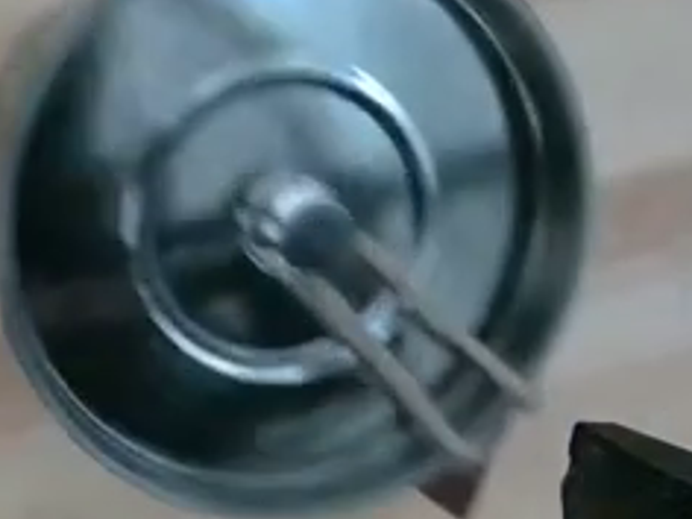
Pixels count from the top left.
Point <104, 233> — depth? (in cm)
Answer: about 11.4 centimeters
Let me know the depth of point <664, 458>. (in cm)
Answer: about 10.1 centimeters
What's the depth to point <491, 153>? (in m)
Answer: about 0.129 meters
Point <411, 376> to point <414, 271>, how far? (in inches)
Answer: about 0.6 inches
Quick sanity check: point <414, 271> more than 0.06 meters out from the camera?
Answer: yes
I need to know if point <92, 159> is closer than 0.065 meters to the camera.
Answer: no
